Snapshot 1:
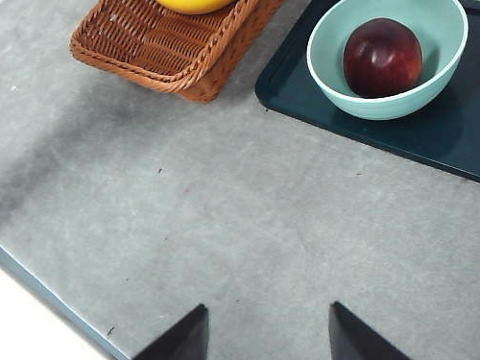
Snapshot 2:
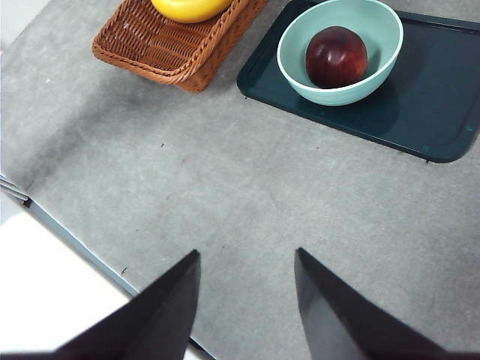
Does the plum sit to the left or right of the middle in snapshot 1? right
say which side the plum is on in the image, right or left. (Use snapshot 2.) right
